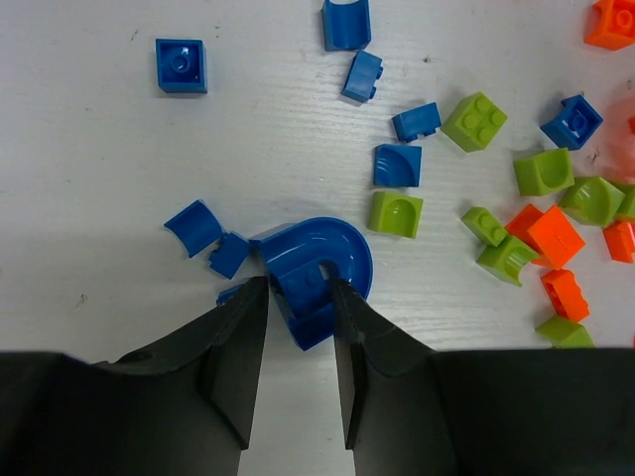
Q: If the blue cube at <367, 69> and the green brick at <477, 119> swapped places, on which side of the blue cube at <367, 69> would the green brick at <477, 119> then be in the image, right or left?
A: left
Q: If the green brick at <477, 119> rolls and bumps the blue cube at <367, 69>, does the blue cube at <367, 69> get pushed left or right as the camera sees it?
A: left
